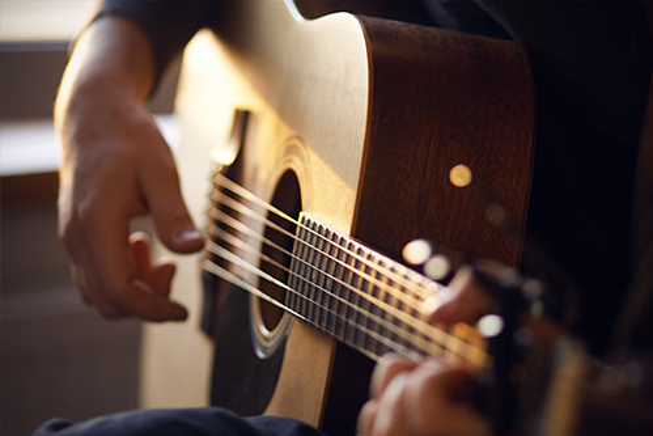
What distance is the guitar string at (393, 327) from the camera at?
The range from the camera to the guitar string at (393, 327) is 49.5 in.

